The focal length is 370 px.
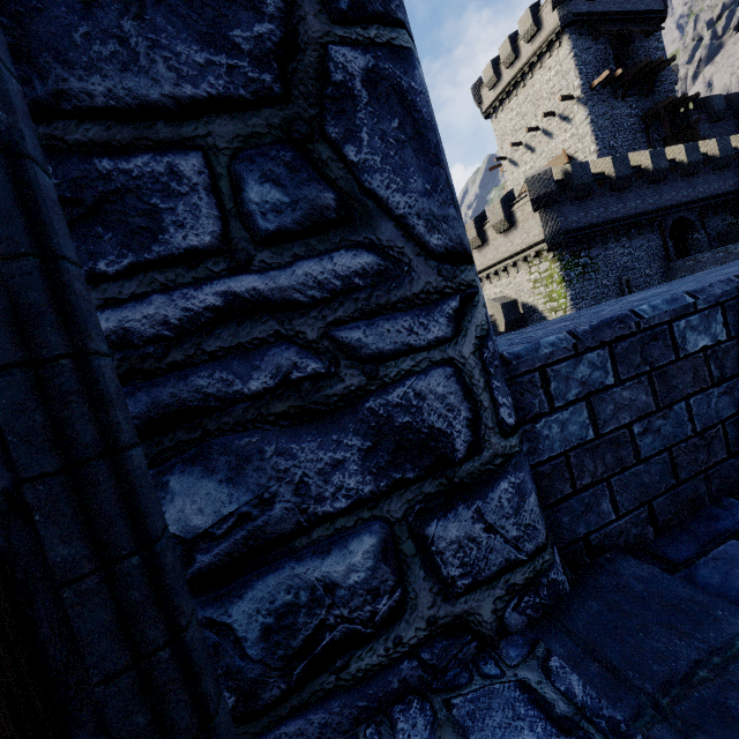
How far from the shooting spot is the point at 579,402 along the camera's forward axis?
5.22ft

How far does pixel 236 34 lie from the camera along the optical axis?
1.12 metres

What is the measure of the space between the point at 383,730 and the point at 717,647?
3.41 feet

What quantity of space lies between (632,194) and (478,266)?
9.66 m

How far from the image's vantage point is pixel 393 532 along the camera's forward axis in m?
1.22

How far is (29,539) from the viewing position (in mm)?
620

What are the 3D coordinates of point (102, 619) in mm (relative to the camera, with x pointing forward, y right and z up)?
(625, -452, -423)

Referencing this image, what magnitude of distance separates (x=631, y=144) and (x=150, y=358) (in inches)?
1536

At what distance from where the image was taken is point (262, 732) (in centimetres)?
110

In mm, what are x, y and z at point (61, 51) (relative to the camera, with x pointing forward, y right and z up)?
(998, -831, 859)

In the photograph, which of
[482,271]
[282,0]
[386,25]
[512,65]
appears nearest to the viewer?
[282,0]

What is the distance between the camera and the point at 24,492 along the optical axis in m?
0.60

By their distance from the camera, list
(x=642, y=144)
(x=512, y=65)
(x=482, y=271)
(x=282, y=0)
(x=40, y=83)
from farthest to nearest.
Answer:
1. (x=512, y=65)
2. (x=642, y=144)
3. (x=482, y=271)
4. (x=282, y=0)
5. (x=40, y=83)

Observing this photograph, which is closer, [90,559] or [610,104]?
[90,559]

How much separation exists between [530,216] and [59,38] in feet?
79.7

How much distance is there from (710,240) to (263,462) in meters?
33.9

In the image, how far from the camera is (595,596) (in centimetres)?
140

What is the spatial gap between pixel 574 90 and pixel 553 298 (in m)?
18.7

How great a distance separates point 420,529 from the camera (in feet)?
4.11

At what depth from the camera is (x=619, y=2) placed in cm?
2825

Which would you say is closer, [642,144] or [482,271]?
[482,271]

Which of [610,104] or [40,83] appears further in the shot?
[610,104]

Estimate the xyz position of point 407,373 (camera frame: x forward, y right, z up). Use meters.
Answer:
(1.25, 0.13, -0.01)
